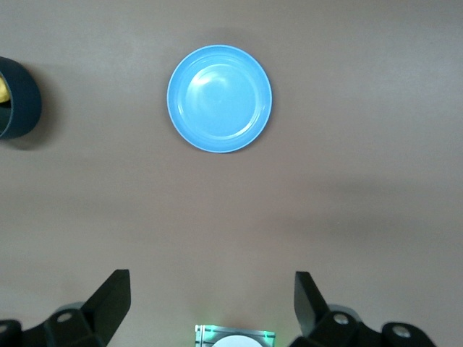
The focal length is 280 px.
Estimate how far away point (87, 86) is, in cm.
55.7
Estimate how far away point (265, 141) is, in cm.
56.9
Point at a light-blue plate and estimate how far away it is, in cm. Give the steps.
Pixel: (219, 90)
Edge pixels: (219, 45), (219, 152)
Span in the image = 152 - 45 = 107 px
Actual span: about 20.1 cm
Distance from the camera = focal length * actual span / span in the image = 280 * 20.1 / 107 = 52.6 cm
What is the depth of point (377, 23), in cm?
51.2
